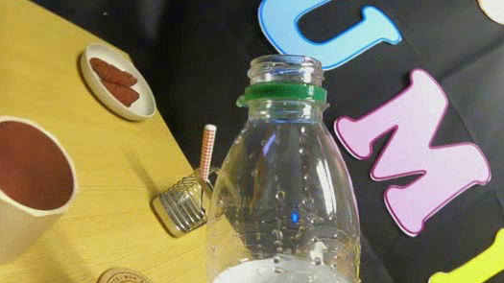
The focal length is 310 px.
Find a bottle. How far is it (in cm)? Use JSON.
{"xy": [281, 212], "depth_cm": 9.9}
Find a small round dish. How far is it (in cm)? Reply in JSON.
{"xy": [119, 106], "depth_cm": 50.7}
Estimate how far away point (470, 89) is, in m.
0.673
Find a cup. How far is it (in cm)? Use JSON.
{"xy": [21, 150], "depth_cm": 15.1}
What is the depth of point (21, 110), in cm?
28.7
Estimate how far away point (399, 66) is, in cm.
68.6
